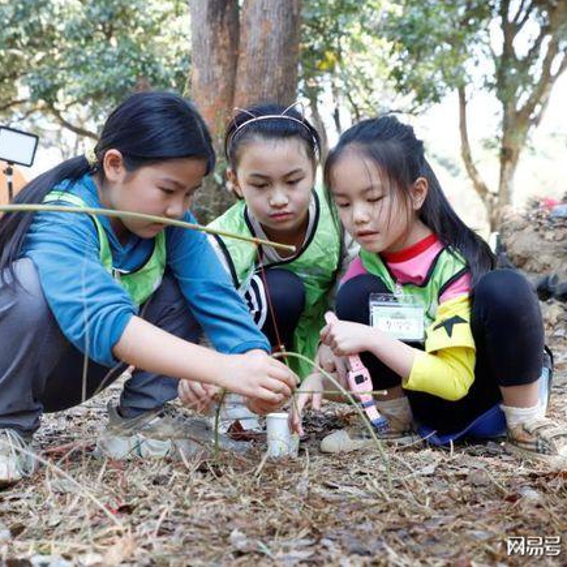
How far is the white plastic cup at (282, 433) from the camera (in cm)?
171.1
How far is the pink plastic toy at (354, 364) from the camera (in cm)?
183.7
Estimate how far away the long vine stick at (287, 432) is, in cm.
158.5
